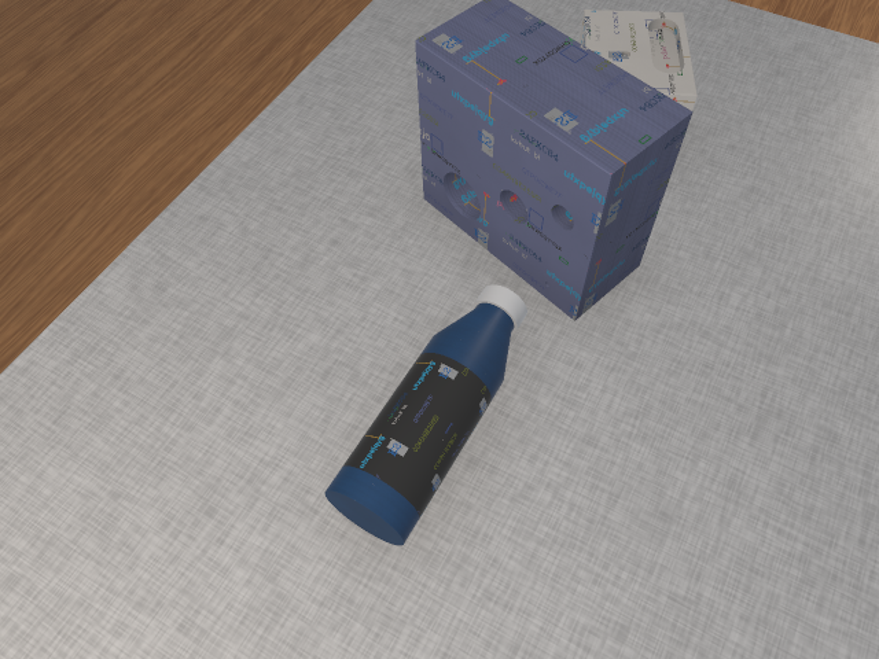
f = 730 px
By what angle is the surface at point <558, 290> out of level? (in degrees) around 90°
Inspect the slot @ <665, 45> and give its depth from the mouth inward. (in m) around 0.008 m
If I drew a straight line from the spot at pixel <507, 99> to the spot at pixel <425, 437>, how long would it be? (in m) around 0.181 m
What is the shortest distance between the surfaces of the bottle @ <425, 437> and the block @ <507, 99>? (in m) around 0.030 m
